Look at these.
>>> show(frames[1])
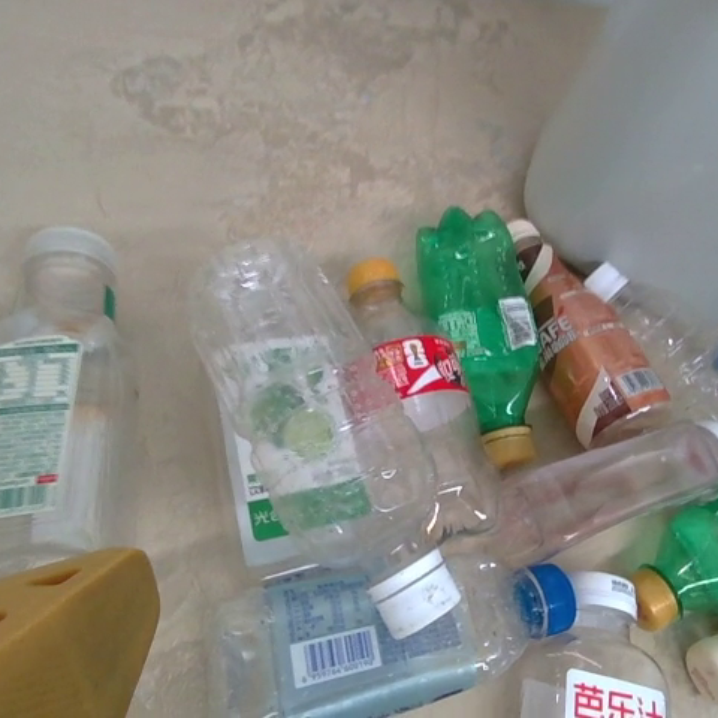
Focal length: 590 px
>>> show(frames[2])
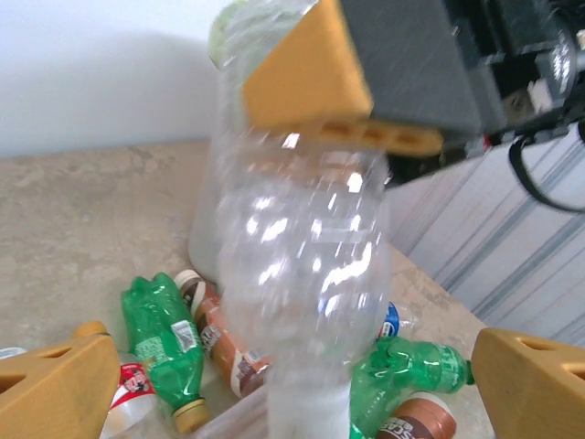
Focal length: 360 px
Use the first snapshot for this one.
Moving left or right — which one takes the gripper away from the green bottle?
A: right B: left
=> B
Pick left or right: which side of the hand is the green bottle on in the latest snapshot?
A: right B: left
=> B
